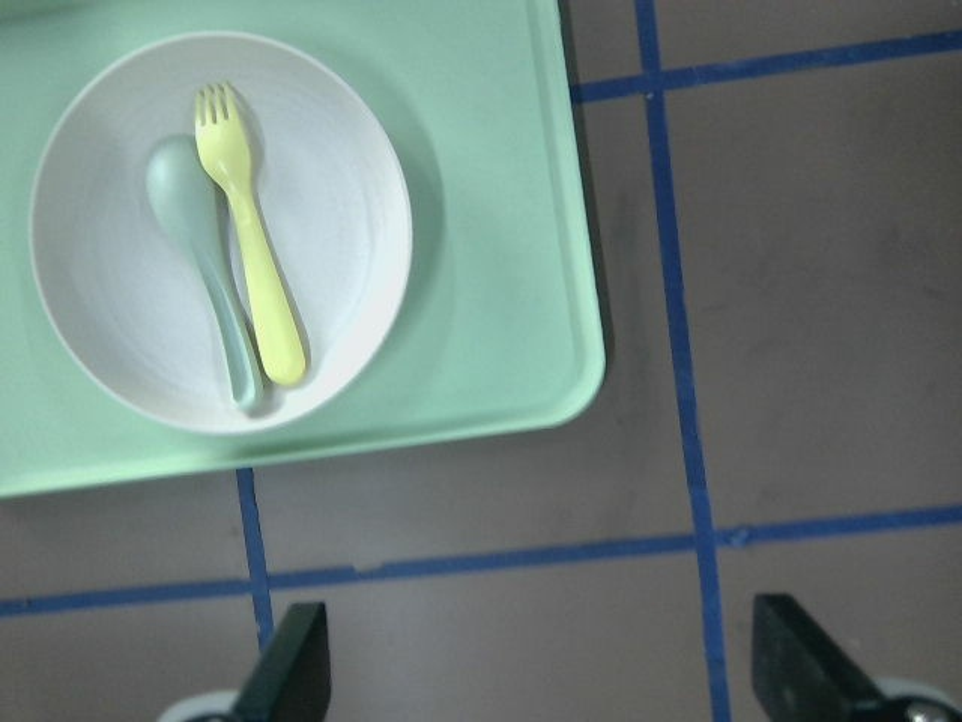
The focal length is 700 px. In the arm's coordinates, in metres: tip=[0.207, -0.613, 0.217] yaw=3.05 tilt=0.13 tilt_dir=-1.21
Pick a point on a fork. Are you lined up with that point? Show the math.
Fork: pixel (218, 128)
Spot straight below the gripper: (533, 475)
Offset right in the picture ≈ -0.157 m
Offset up in the picture ≈ 0.183 m
Picture right, in the arm's axes = (cos(yaw), sin(yaw)) = (cos(3.05), sin(3.05)) = (-0.996, 0.091)
Picture up, in the arm's axes = (-sin(yaw), cos(yaw)) = (-0.091, -0.996)
Move = offset right · picture right + offset up · picture up = -0.157 · (-0.996, 0.091) + 0.183 · (-0.091, -0.996) = (0.140, -0.197) m
Target = tip + move = (0.207, -0.613) + (0.140, -0.197) = (0.347, -0.810) m
Distance to move = √(0.140² + (-0.197)²) = 0.242 m
Lined up (within 0.02 m)? 0.242 ≥ 0.02, so no
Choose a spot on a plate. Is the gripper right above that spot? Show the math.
Plate: pixel (125, 300)
Spot straight below the gripper: (533, 475)
Offset right in the picture ≈ -0.216 m
Offset up in the picture ≈ 0.098 m
Picture right, in the arm's axes = (cos(yaw), sin(yaw)) = (cos(3.05), sin(3.05)) = (-0.996, 0.091)
Picture up, in the arm's axes = (-sin(yaw), cos(yaw)) = (-0.091, -0.996)
Move = offset right · picture right + offset up · picture up = -0.216 · (-0.996, 0.091) + 0.098 · (-0.091, -0.996) = (0.206, -0.117) m
Target = tip + move = (0.207, -0.613) + (0.206, -0.117) = (0.413, -0.730) m
Distance to move = √(0.206² + (-0.117)²) = 0.237 m
Lined up (within 0.02 m)? 0.237 ≥ 0.02, so no
